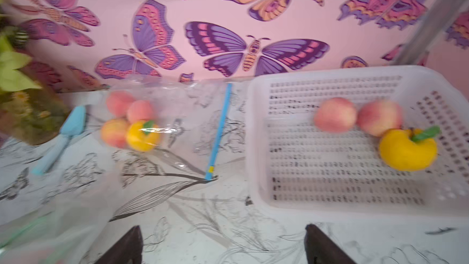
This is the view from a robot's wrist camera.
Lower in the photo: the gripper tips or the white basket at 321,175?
the gripper tips
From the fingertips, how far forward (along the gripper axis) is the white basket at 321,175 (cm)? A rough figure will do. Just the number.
23
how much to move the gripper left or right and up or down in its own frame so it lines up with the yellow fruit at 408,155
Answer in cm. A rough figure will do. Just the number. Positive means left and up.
-31, -8
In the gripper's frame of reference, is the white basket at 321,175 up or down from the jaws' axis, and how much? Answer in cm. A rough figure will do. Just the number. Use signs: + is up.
-14
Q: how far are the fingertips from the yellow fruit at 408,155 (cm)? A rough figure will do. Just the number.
37
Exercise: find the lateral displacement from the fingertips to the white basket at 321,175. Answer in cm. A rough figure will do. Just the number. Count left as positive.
-19
